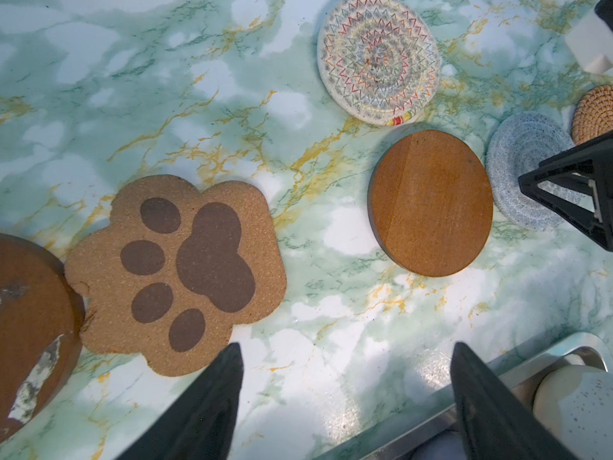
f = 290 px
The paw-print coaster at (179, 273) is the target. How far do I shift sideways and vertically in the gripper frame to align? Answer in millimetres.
left 105 / down 37
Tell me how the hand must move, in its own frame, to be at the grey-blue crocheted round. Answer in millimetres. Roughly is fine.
right 172 / up 13 / forward 196
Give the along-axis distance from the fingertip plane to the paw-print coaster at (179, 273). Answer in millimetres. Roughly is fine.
82
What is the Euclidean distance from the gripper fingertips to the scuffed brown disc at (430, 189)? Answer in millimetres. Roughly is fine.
162
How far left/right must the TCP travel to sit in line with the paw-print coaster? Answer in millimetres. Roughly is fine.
left 105
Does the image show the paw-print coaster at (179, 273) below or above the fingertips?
above
